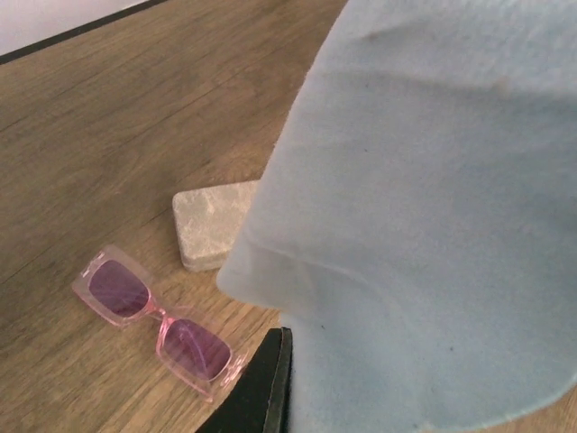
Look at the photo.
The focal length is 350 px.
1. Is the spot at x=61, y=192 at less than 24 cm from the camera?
no
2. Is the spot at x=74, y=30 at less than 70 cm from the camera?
yes
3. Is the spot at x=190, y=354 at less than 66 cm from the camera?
yes
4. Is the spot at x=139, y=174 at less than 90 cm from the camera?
yes
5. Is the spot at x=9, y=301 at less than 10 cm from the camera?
no
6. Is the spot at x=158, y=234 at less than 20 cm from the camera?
no
